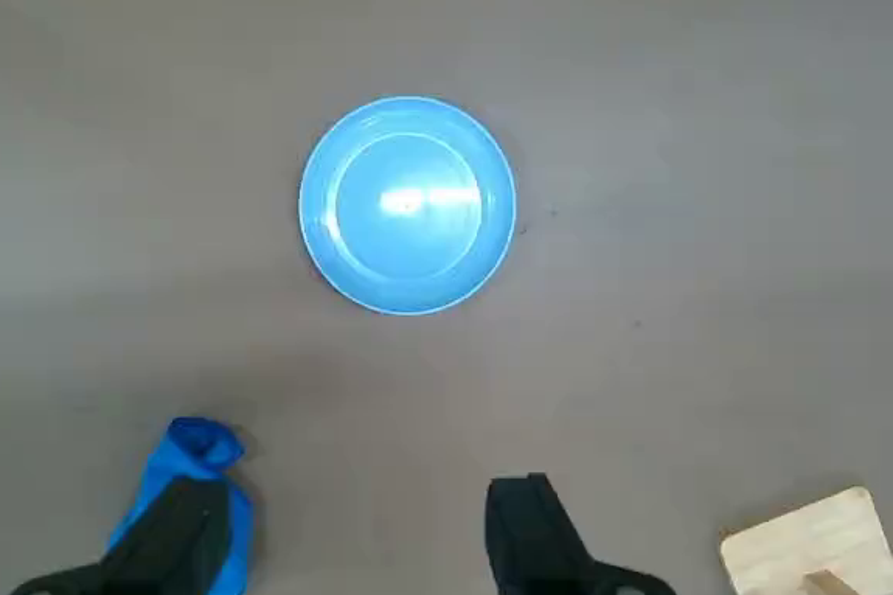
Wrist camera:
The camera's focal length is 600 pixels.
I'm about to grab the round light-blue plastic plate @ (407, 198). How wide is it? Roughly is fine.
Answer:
It measures about 0.20 m.
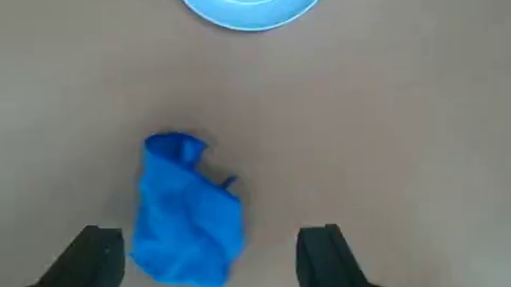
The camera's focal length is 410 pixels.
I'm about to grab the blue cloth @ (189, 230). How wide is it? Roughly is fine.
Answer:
It measures about 0.12 m.
